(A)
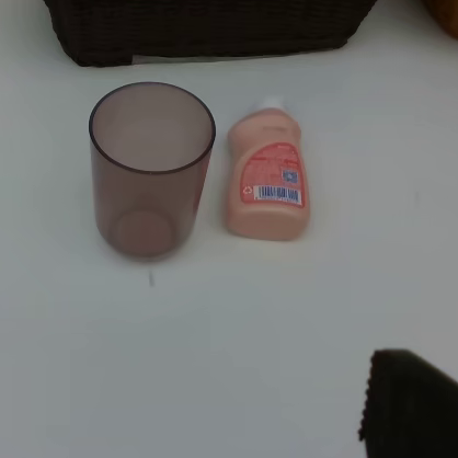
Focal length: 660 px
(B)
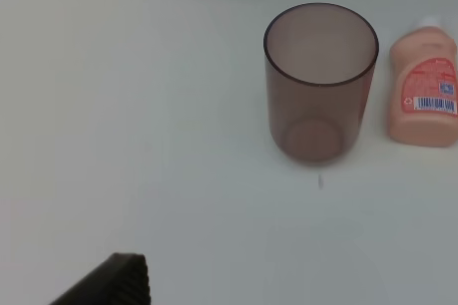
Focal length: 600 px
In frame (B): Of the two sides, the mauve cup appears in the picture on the right.
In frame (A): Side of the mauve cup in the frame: left.
